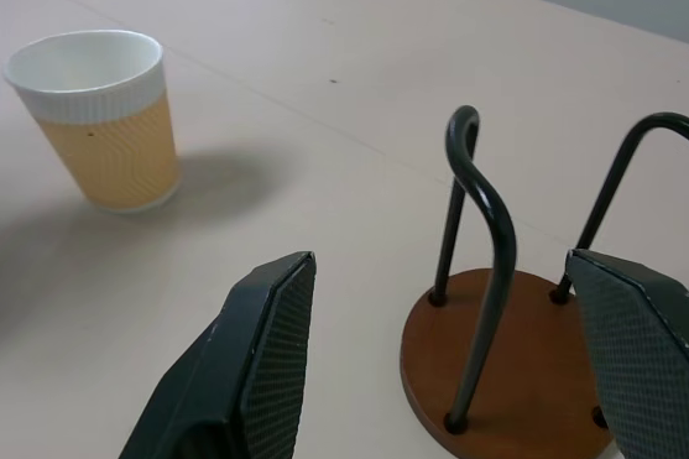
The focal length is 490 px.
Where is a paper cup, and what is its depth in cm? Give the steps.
Position in the image: (111, 154)
Edges: (79, 33), (103, 207)
Span in the image = sqrt((103 - 79)^2 + (207 - 33)^2) = 176 px
Real span: about 10.0 cm
Distance from the camera = focal length * real span / span in the image = 490 * 10.0 / 176 = 27.8 cm
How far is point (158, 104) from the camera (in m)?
0.26
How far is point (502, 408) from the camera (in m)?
0.21
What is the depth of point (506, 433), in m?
0.20
